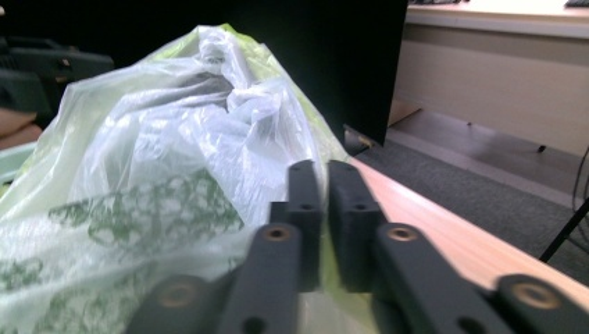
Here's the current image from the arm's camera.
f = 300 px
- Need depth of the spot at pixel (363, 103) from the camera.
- 1.536m.
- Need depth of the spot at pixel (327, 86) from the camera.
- 1.687m.
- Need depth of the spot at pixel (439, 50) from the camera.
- 1.442m.
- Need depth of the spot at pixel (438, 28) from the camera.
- 1.398m.
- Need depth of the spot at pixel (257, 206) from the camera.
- 0.127m.
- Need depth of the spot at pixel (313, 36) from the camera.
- 1.540m.
